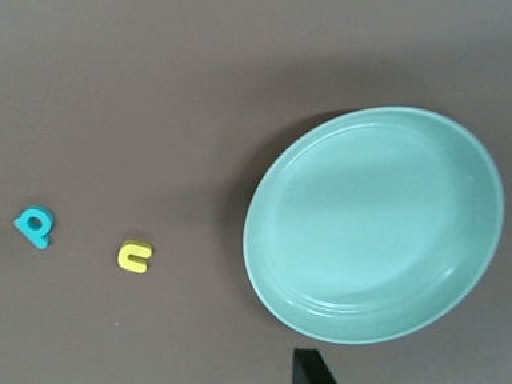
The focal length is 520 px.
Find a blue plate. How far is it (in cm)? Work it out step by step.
Location: (372, 227)
Edges: (280, 318), (467, 130)
Size in pixels = √((467 − 280)² + (318 − 130)²) = 265 px
Actual size ≈ 19.8 cm
Depth = focal length × actual size ÷ size in pixels = 520 × 19.8 ÷ 265 = 38.9 cm
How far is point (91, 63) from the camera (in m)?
0.363
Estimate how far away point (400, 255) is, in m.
0.420
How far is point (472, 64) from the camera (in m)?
0.373
